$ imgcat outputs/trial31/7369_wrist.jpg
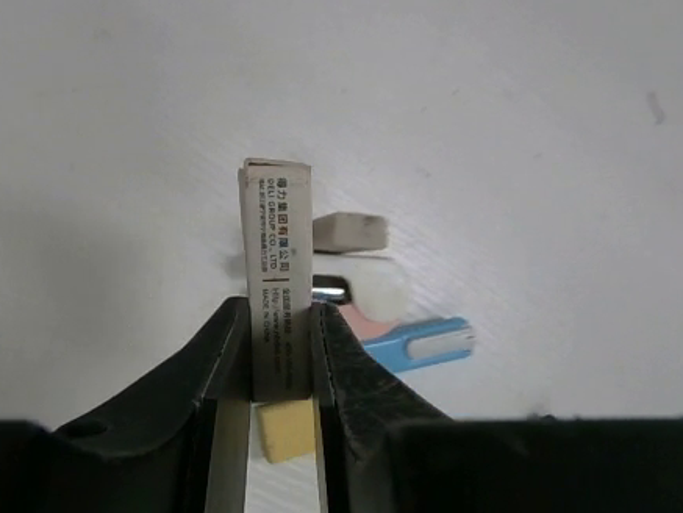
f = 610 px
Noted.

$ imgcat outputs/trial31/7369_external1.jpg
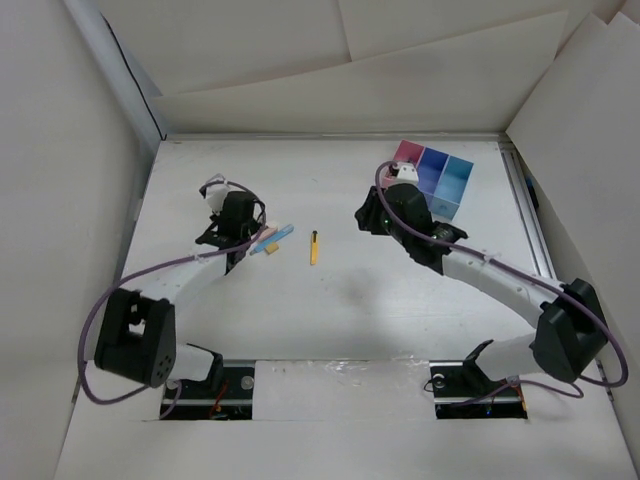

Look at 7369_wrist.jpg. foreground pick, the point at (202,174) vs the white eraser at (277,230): the white eraser at (277,230)
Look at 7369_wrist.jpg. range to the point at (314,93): 27 cm
